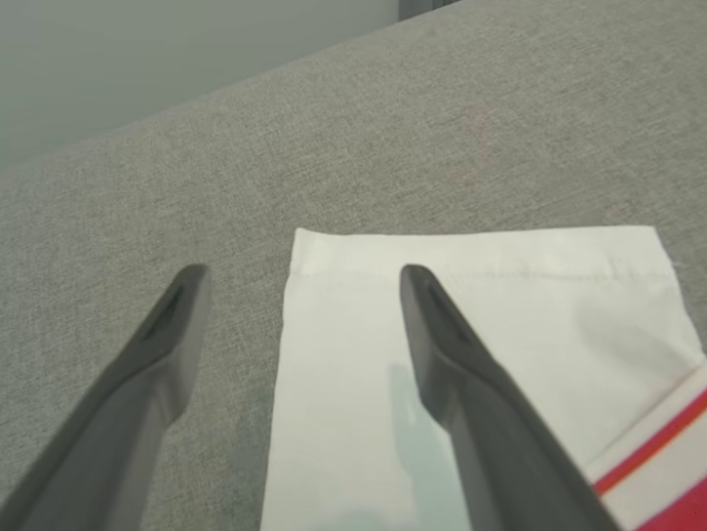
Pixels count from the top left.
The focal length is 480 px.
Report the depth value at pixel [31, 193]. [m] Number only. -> 0.224
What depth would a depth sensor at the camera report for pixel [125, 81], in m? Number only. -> 0.476
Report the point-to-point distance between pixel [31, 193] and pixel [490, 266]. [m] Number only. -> 0.223
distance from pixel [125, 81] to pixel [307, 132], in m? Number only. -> 0.365
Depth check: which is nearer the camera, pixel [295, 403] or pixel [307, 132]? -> pixel [295, 403]
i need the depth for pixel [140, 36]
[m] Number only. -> 0.448
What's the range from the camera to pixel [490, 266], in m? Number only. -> 0.175
